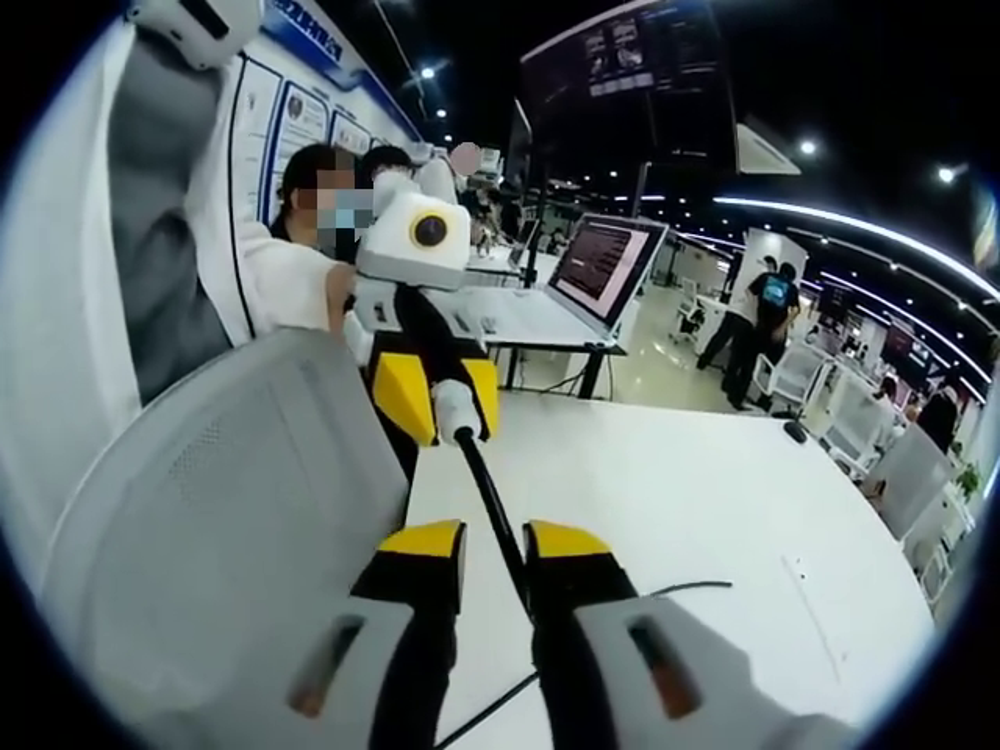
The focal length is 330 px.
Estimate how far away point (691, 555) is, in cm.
34.6
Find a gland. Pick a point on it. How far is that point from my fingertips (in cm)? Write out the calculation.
Where the fingertips would meet: pixel (510, 525), depth: about 12.5 cm
Gland: pixel (457, 405), depth: about 14.9 cm
Ahead = object depth - fingertip depth = 14.9 - 12.5 = 2.4 cm
Right of the fingertips: about -2.4 cm
Down from the fingertips: about -4.8 cm
Total distance = sqrt(ahead^2 + right^2 + down^2) = sqrt(2.4^2 + (-2.4)^2 + (-4.8)^2) = 5.9 cm
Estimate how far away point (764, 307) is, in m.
2.363
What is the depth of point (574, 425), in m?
0.598
